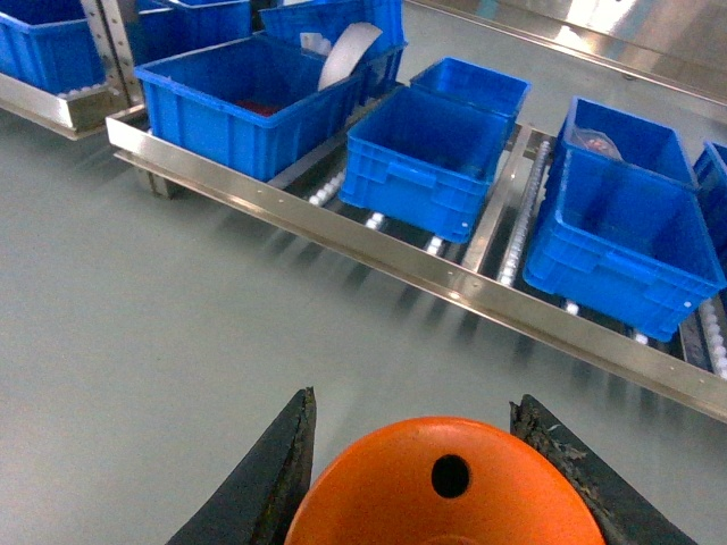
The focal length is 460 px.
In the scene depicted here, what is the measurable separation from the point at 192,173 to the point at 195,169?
0.020m

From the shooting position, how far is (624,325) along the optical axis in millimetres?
996

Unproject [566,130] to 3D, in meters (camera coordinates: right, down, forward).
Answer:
(0.572, -0.446, 1.311)

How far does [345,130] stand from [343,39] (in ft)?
0.792

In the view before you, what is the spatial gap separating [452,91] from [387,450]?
1.812 m

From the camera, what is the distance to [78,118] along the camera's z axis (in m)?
1.188

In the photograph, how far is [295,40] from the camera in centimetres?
137.0

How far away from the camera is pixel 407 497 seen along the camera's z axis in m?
0.065

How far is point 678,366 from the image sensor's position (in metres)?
0.889

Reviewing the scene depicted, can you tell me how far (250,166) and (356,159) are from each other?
0.245 m

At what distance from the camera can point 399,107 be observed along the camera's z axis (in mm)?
1306

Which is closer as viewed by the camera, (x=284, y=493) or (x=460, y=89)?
(x=284, y=493)

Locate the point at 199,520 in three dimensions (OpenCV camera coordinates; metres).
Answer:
(-0.025, 0.035, 0.067)

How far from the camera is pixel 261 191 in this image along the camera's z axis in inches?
41.01

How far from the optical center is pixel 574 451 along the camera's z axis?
0.082m

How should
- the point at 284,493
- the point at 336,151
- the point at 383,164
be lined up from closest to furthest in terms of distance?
the point at 284,493
the point at 383,164
the point at 336,151

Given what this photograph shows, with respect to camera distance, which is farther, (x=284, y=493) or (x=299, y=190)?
(x=299, y=190)
